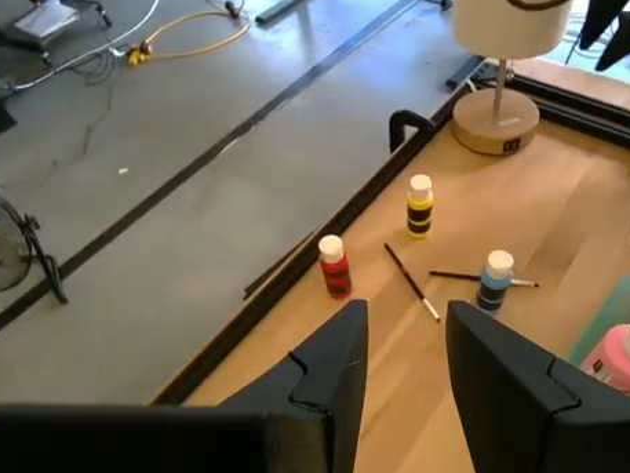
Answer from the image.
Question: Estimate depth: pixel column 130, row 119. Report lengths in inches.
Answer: 93.2in.

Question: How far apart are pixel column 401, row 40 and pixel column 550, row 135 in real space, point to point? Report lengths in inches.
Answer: 80.6in.

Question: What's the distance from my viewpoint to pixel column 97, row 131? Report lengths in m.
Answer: 2.345m.

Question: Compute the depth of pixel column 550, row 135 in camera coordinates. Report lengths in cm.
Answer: 71.1cm.

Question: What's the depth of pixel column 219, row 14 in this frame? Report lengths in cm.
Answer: 295.4cm.

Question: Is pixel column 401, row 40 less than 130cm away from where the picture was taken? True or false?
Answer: False.

